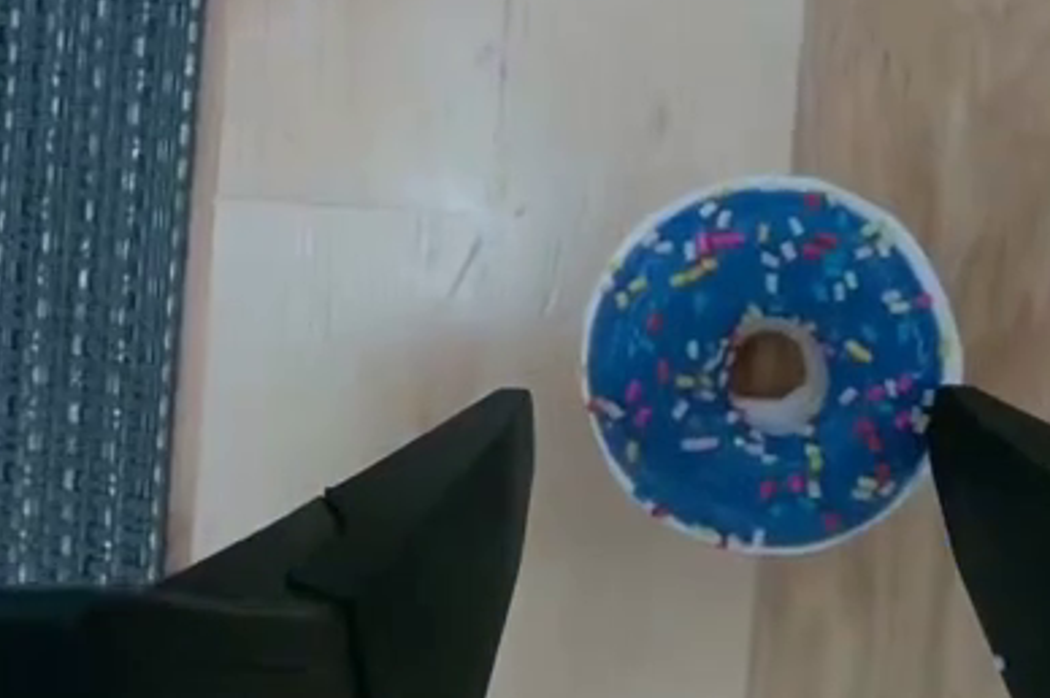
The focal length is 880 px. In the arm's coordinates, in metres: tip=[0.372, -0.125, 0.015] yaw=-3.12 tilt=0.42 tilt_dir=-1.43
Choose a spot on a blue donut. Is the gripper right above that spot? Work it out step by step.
Blue donut: pixel (769, 255)
Going straight down, the gripper lands at: (739, 432)
Gap right in the picture ≈ 0.003 m
Gap up in the picture ≈ 0.022 m
Picture right, in the arm's axes = (cos(yaw), sin(yaw)) = (cos(-3.12), sin(-3.12)) = (-1.000, -0.022)
Picture up, in the arm's axes = (-sin(yaw), cos(yaw)) = (0.022, -1.000)
Move = gap right × picture right + gap up × picture up = 0.003 × (-1.000, -0.022) + 0.022 × (0.022, -1.000) = (-0.003, -0.022) m
New position = tip + move = (0.372, -0.125) + (-0.003, -0.022) = (0.369, -0.147) m
Length of the move = √((-0.003)² + (-0.022)²) = 0.022 m
Lined up (within 0.02 m)? 0.022 ≥ 0.02, so no
